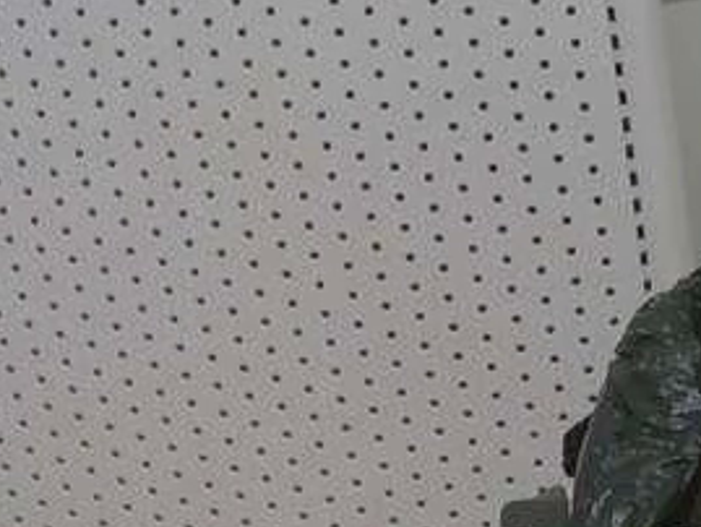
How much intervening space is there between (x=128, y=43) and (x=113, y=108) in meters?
0.036

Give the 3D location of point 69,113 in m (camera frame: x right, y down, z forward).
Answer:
(-0.148, -0.080, 0.588)

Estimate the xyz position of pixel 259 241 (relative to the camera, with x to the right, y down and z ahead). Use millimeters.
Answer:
(-47, -12, 570)

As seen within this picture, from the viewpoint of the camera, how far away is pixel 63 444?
623mm

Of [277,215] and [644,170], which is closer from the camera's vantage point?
[644,170]

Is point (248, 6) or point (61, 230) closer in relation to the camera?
point (248, 6)

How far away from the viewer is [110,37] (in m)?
0.575

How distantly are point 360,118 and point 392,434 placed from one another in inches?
6.75

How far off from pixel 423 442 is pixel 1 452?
0.820 feet

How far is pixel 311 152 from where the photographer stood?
55.4 cm

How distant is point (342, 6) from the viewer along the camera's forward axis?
53.7cm

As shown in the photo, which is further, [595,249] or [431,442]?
[431,442]

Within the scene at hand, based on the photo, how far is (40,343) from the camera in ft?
2.021

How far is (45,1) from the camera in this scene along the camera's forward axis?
58.1cm

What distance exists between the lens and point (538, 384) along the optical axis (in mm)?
540

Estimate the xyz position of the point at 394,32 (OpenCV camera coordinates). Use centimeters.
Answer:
(2.4, -11.8, 53.2)

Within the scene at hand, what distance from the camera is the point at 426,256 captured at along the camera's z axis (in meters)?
0.546

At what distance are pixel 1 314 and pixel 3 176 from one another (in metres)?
0.078

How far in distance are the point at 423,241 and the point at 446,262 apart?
17 millimetres

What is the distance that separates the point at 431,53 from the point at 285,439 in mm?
226

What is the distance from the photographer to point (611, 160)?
51.2 cm
